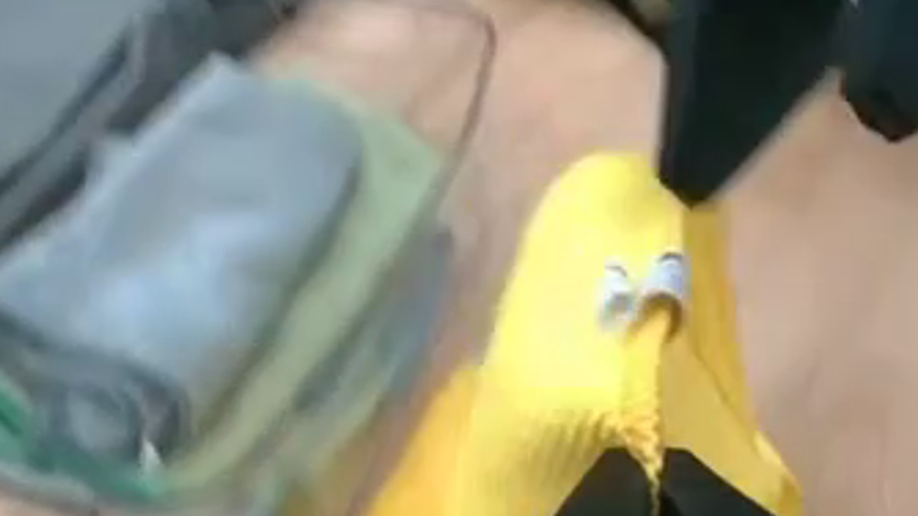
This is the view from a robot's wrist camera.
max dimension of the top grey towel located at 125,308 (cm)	17.4
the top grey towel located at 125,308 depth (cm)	30.6
